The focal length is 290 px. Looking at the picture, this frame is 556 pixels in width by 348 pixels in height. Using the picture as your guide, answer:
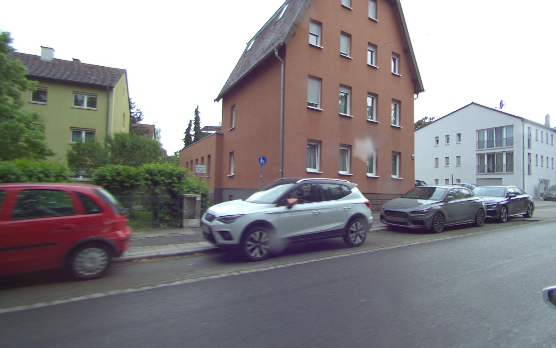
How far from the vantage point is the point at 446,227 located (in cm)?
923

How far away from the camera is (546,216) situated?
12.2 m

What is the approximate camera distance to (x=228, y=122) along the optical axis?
19247 millimetres

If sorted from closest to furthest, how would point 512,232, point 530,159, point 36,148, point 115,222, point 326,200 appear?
point 115,222 < point 326,200 < point 512,232 < point 36,148 < point 530,159

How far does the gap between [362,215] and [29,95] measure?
2654 cm

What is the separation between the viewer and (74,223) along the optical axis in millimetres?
4193

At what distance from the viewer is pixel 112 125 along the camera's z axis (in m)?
24.5

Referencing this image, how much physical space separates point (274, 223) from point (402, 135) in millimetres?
14192

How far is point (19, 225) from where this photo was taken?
152 inches

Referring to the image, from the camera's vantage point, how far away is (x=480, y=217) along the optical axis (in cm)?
1018

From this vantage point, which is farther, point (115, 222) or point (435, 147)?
point (435, 147)

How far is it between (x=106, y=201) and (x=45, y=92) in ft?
91.7

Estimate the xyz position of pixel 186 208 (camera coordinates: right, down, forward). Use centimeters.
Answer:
(-343, 115, 1041)

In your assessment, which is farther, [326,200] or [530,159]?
[530,159]

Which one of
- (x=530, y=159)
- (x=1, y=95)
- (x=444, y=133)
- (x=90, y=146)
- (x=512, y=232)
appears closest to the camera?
(x=512, y=232)

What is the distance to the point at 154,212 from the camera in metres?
11.0

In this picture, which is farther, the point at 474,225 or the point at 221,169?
the point at 221,169

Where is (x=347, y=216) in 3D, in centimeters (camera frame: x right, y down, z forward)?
(157, 90, 661)

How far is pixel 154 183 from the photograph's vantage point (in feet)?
35.3

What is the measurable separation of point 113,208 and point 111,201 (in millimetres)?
277

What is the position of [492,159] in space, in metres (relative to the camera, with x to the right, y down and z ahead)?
(23.98, -1.74, 32.23)

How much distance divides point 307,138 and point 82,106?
63.8ft

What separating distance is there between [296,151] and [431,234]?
6.92 meters
